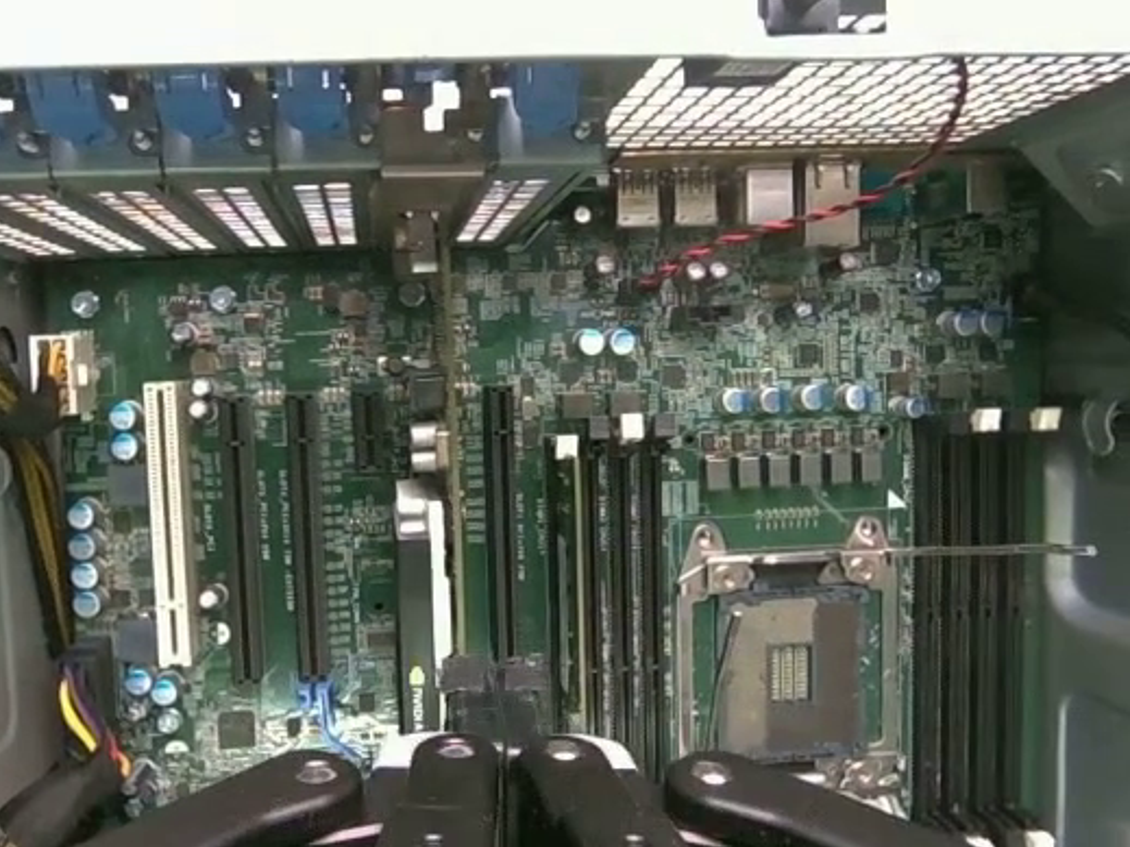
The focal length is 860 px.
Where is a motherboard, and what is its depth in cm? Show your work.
Pixel: (558, 482)
Edges: (68, 501), (915, 490)
Size in the image = √((915 - 68)² + (501 - 490)²) = 847 px
Actual size ≈ 27.6 cm
Distance = focal length × actual size / size in the image = 860 × 27.6 / 847 = 28.0 cm
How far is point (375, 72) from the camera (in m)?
0.153
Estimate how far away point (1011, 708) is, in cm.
29.2
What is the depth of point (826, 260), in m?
0.279
